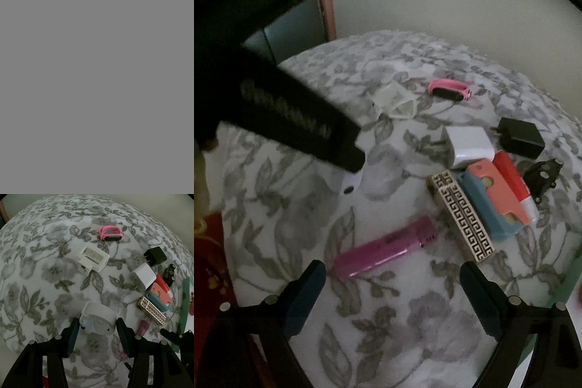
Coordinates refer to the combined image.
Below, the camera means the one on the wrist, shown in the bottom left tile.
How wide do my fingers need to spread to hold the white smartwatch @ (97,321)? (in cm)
~4.6cm.
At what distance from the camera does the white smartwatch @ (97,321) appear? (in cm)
~12.0cm.
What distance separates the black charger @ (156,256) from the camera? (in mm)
~168mm.
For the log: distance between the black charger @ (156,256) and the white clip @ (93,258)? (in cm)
~14.7cm.
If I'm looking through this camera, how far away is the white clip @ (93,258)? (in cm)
~16.7cm.
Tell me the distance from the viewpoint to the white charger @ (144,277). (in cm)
~15.1cm.
